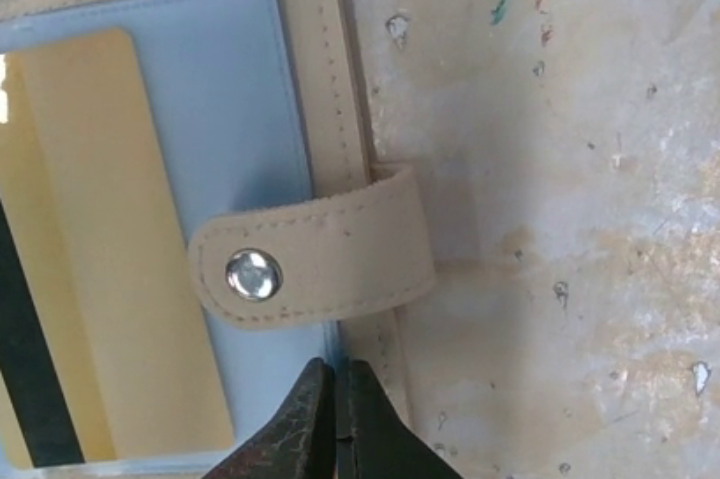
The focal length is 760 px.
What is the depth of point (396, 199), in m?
0.129
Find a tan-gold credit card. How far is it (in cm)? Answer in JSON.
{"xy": [27, 138], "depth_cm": 14.8}
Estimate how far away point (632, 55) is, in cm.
12.9
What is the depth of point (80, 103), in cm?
14.4
